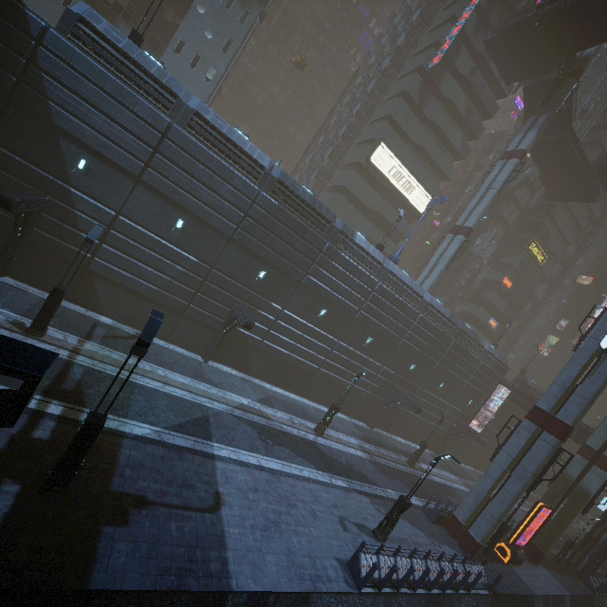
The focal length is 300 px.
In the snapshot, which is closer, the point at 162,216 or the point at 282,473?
the point at 282,473

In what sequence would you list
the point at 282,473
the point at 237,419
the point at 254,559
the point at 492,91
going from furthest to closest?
the point at 492,91 → the point at 237,419 → the point at 282,473 → the point at 254,559

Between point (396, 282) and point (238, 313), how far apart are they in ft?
46.9

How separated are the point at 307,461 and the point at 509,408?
34028mm

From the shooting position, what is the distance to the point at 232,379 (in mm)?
21453

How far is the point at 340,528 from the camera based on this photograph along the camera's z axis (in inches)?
558

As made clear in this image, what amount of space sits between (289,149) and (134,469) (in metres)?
57.6

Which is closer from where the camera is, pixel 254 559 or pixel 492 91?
pixel 254 559

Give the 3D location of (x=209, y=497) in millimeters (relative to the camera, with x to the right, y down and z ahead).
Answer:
(-3544, 7284, 11398)

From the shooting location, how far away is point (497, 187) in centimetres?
3027

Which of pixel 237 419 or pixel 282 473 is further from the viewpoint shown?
pixel 237 419

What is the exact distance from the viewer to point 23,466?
8609 millimetres

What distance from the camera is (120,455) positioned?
35.3ft

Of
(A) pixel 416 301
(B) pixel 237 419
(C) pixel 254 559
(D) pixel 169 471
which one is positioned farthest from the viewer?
(A) pixel 416 301

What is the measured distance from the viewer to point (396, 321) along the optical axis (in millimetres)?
27656

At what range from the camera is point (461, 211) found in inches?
1868

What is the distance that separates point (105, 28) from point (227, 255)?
1266 centimetres

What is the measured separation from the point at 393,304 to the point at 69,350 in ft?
74.6

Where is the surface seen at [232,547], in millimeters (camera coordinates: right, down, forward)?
(-2366, 8179, 10164)

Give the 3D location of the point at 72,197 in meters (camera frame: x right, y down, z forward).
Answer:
(-12.37, -5.66, 16.25)

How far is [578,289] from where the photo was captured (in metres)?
60.8

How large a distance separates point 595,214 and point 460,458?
45567 millimetres

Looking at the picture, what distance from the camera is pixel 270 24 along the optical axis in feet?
162
